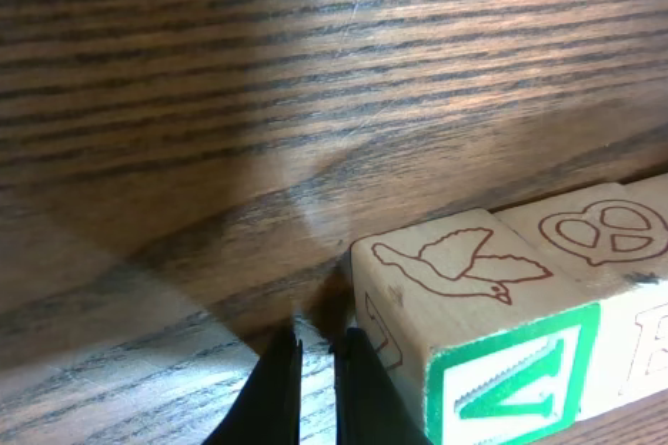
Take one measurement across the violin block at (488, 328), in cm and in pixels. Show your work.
True span ≈ 3.3 cm
Endpoints: (381, 356), (586, 303)
Span in the image = √((586 - 381)² + (356 - 303)²) = 212 px
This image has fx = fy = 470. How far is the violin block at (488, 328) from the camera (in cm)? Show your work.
Distance = focal length · true span / span in the image = 470 · 3.3 / 212 = 7.3 cm
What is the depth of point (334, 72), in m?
0.074
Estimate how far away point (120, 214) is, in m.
0.074
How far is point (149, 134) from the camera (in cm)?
7.0
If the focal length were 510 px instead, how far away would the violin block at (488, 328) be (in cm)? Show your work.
Distance = focal length · true span / span in the image = 510 · 3.3 / 212 = 7.9 cm
